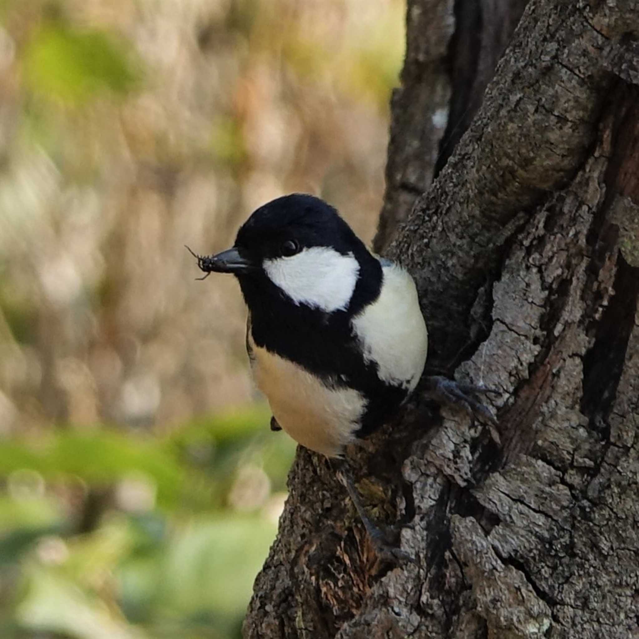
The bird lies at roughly 250 mm from the camera.
